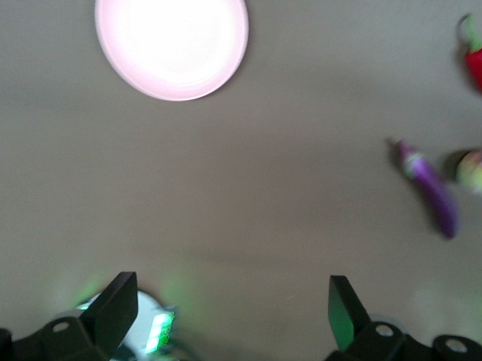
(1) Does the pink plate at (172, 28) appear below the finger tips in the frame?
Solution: no
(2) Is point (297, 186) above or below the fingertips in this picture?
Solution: above
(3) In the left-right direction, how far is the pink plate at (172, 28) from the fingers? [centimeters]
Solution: left by 10.6 centimeters
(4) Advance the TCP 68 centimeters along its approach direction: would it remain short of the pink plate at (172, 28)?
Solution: no
